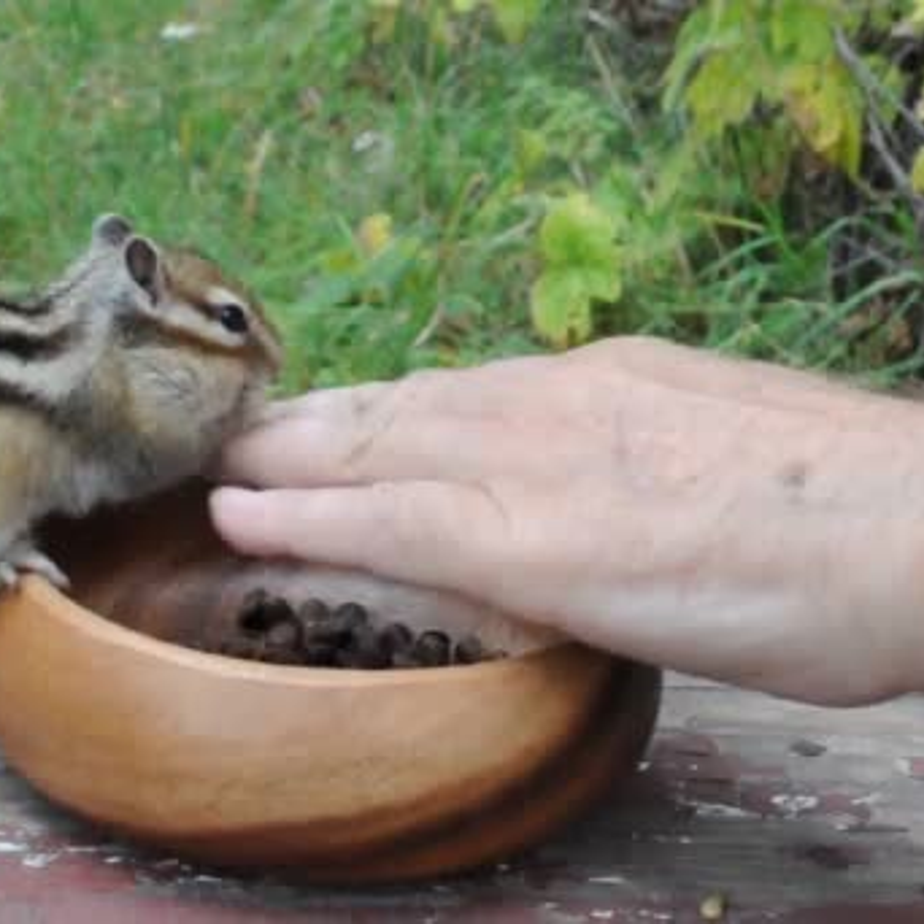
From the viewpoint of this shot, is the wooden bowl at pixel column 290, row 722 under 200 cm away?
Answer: Yep.
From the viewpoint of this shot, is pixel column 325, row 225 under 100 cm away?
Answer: Nope.
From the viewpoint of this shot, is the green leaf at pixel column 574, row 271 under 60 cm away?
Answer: Nope.
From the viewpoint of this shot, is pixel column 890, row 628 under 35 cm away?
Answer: Nope.
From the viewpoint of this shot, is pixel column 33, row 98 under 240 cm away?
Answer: Yep.
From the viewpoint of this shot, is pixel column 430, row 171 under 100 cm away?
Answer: Nope.
